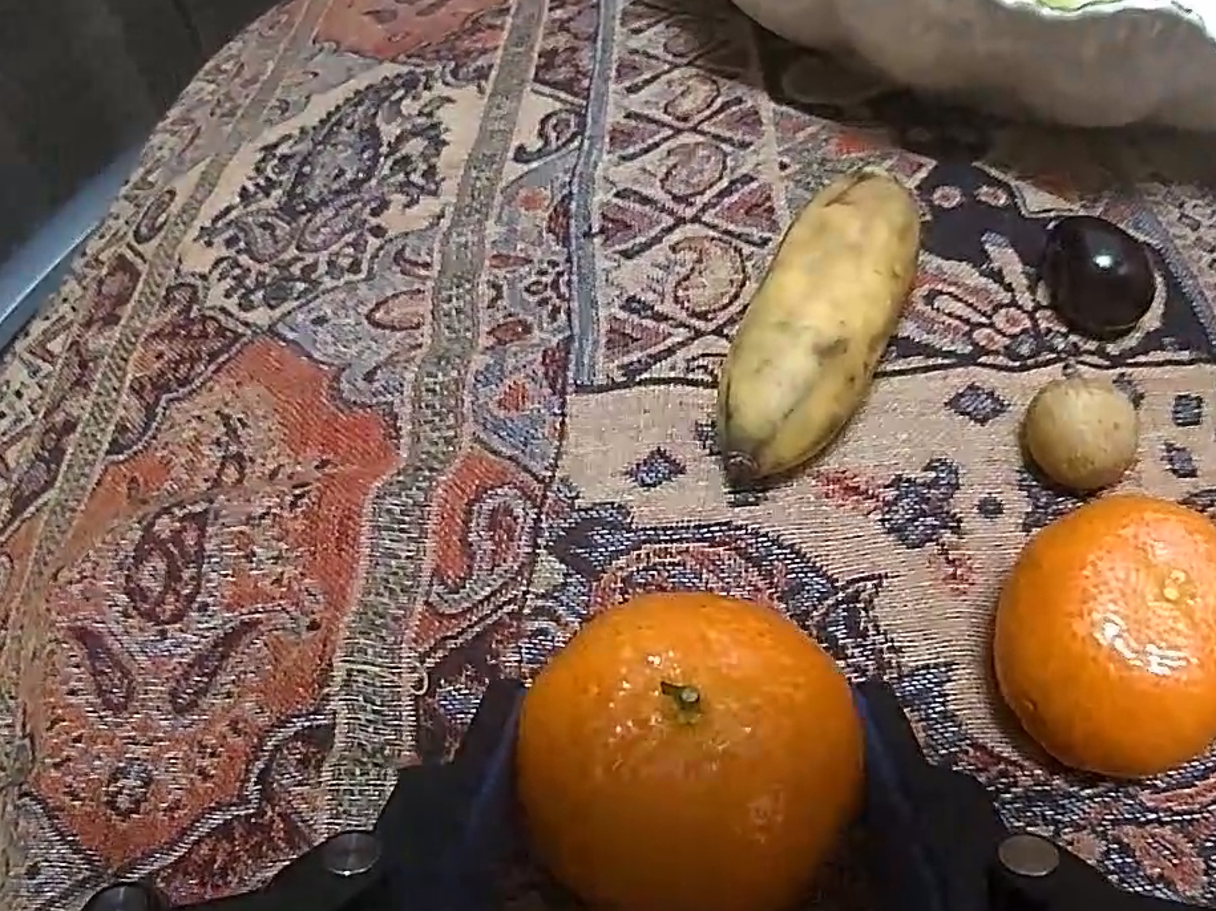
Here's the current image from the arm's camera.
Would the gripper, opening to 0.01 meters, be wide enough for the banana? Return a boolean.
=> False
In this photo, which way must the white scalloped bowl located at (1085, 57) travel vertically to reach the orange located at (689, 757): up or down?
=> Down
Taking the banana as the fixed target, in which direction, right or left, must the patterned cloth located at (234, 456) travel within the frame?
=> Right
